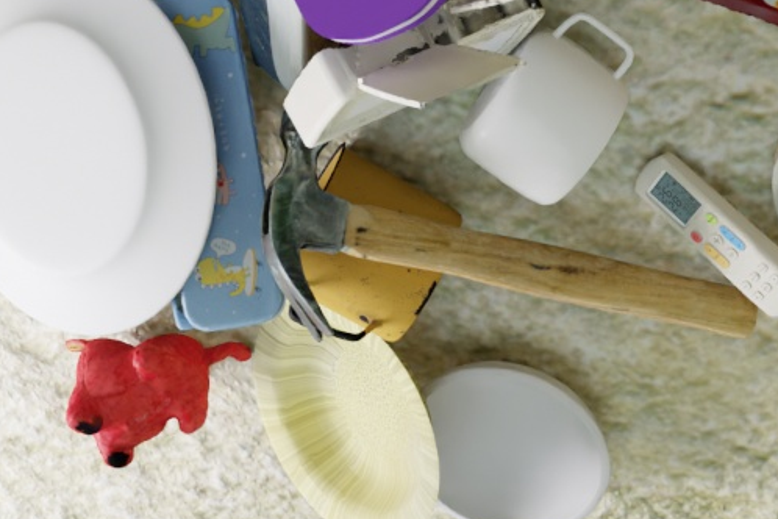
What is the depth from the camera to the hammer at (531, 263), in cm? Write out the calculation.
Opposite edges: (283, 153), (753, 332)
Real span across the line of sight ≈ 31.3 cm
Span in pixels = sqrt((753 - 283)^2 + (332 - 153)^2) = 503 px
Focal length ≈ 1430 px
Depth = focal length * real span / span in pixels = 1430 * 31.3 / 503 = 89.0 cm
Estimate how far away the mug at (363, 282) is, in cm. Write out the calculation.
Opposite edges: (412, 183), (329, 324)
Real span across the line of sight ≈ 10.5 cm
Span in pixels = sqrt((412 - 329)^2 + (324 - 183)^2) = 164 px
Depth = focal length * real span / span in pixels = 1430 * 10.5 / 164 = 91.6 cm
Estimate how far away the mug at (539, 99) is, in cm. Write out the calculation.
Opposite edges: (609, 27), (498, 180)
Real span across the line of sight ≈ 11.3 cm
Span in pixels = sqrt((609 - 498)^2 + (180 - 27)^2) = 189 px
Depth = focal length * real span / span in pixels = 1430 * 11.3 / 189 = 85.5 cm
